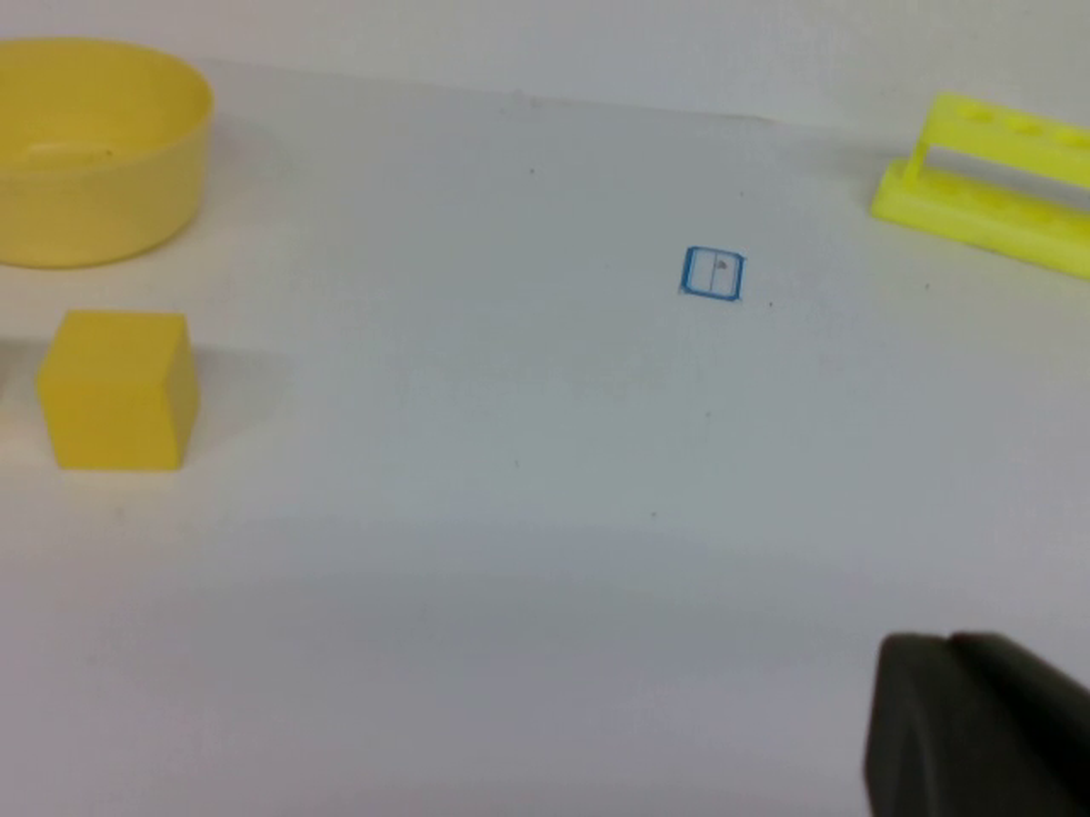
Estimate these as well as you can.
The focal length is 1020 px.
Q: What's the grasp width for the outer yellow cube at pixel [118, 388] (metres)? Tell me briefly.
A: 0.051 m
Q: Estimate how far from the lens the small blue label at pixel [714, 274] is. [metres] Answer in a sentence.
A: It's roughly 0.448 m from the lens.
